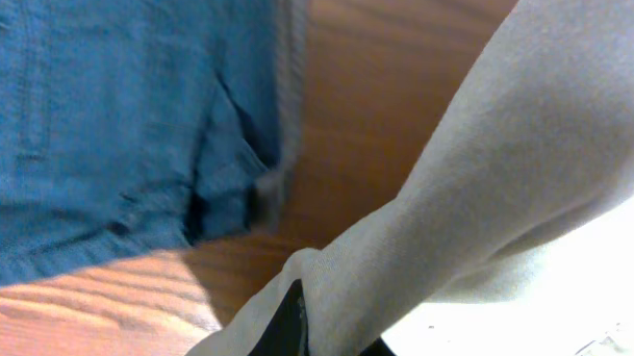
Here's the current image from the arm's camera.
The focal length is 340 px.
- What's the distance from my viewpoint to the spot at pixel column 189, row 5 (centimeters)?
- 16.5 centimeters.
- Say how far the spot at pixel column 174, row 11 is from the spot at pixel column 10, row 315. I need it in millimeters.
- 226 millimeters.
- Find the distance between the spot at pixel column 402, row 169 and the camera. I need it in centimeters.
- 21.1 centimeters.
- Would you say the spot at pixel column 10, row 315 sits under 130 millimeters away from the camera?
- No.
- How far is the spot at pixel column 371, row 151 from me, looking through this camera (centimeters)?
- 21.2 centimeters.
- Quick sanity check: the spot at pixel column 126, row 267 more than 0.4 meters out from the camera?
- No.
